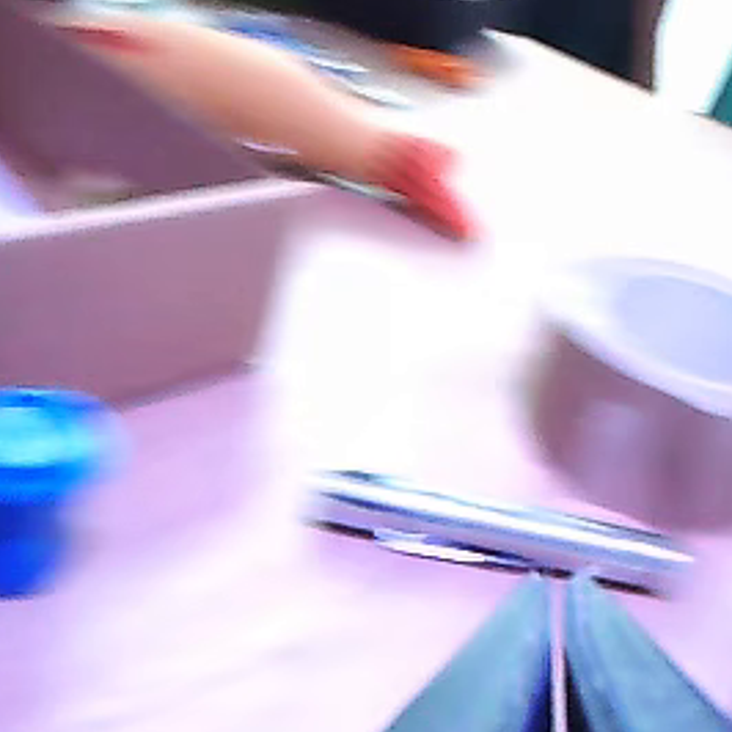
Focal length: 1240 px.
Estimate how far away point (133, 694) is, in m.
0.29
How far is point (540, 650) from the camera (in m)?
0.11
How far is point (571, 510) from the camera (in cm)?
39.8
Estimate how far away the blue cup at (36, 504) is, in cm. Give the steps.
Actual size ~ 4.6 cm
Opposite edges: (1, 389), (57, 570)
Size in pixels = sqrt((57 - 1)**2 + (570 - 389)**2) = 189 px
Depth = focal length * actual size / size in pixels = 1240 * 4.6 / 189 = 30.2 cm
